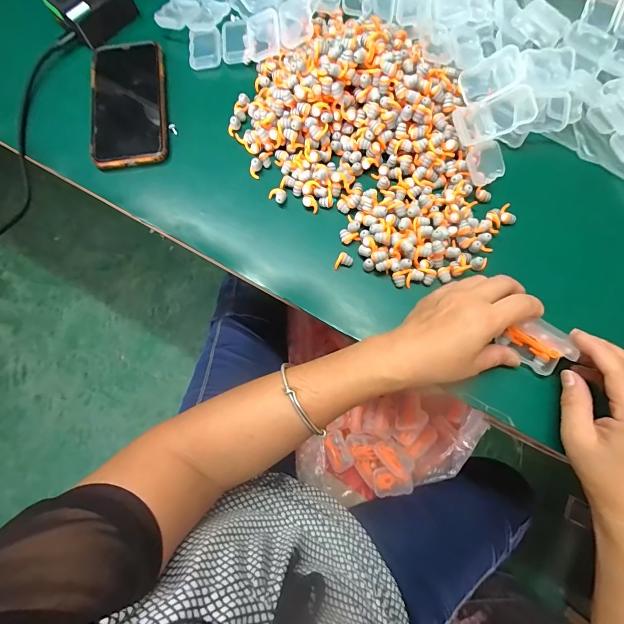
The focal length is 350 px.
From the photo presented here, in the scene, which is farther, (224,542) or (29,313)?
(29,313)

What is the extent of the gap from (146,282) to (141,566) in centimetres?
101.5

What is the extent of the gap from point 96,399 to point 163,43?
0.967 meters

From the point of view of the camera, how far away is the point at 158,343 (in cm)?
103.8

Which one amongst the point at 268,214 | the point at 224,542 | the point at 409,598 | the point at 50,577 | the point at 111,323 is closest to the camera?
the point at 50,577

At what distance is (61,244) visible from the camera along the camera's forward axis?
1.101m

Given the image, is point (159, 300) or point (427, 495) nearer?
point (427, 495)

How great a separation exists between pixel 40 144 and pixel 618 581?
25.05 inches

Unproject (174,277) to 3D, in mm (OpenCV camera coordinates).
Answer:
(-431, -108, 1082)

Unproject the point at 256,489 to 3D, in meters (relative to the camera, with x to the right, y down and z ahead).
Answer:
(-0.059, 0.188, 0.366)

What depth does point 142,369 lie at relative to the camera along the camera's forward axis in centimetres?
103.1

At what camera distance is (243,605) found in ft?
0.732

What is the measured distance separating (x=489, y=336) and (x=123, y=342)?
3.435 feet

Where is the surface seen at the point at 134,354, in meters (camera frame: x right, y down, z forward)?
(-0.533, 0.129, 1.039)

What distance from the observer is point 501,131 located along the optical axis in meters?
0.352

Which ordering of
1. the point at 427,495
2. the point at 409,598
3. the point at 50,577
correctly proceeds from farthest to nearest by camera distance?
the point at 427,495 > the point at 409,598 > the point at 50,577

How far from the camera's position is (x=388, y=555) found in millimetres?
445

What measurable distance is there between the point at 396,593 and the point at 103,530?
1.070 ft

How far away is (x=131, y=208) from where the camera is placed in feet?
1.159

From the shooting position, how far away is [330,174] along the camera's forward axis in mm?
345

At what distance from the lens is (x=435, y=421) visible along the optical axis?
526 mm

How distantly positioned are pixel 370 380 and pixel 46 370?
1.156m

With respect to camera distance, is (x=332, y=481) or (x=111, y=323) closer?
(x=332, y=481)
